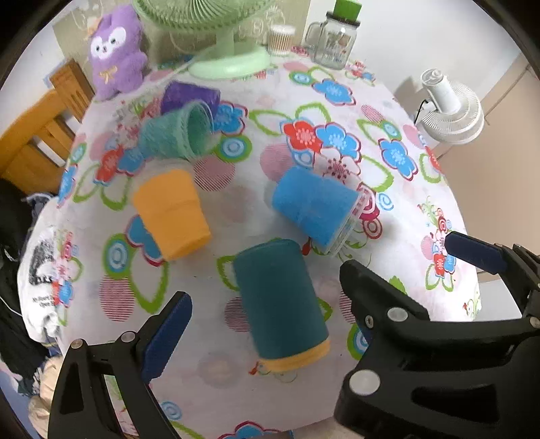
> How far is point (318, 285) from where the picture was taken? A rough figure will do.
~215 millimeters
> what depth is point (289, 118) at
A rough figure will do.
~275 millimeters
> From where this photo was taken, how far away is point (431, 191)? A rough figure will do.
~269 millimeters
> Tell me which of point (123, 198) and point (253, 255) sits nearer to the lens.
point (253, 255)
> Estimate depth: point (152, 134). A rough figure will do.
~193 millimeters
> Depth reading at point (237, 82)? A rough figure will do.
~293 millimeters
